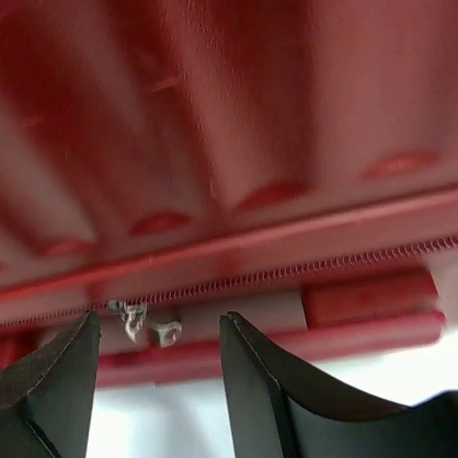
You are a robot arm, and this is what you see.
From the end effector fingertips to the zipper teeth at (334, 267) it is 0.06 metres.
